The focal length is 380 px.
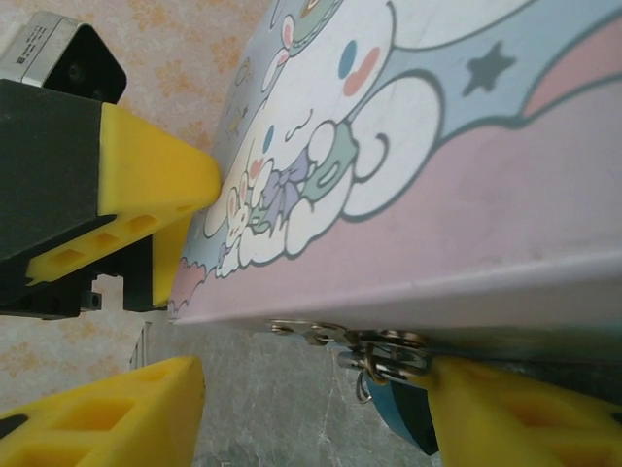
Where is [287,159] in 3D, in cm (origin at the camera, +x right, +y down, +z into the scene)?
(-0.6, -1.5, 8.1)

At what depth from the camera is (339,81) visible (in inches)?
2.71

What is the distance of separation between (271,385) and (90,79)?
0.180 meters

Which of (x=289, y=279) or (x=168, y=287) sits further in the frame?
(x=168, y=287)

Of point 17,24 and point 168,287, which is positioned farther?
point 17,24

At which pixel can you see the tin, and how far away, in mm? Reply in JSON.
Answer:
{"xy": [466, 195], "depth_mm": 37}

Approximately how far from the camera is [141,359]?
1.904ft

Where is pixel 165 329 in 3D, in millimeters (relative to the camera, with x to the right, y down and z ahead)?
(-195, 129, 495)

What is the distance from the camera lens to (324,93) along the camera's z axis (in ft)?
0.240

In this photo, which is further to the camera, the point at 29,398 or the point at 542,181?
the point at 29,398

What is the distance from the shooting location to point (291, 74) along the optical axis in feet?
0.314

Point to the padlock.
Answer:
(397, 413)

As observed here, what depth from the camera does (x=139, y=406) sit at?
6.8cm

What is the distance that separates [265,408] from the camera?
206 millimetres

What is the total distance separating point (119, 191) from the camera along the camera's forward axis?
103 mm

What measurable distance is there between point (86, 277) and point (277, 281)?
16.6cm

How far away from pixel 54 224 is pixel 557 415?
0.122 meters

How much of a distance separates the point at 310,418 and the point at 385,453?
0.162ft

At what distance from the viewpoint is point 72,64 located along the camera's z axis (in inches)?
6.56

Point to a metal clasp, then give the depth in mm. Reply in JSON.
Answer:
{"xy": [374, 350], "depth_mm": 79}
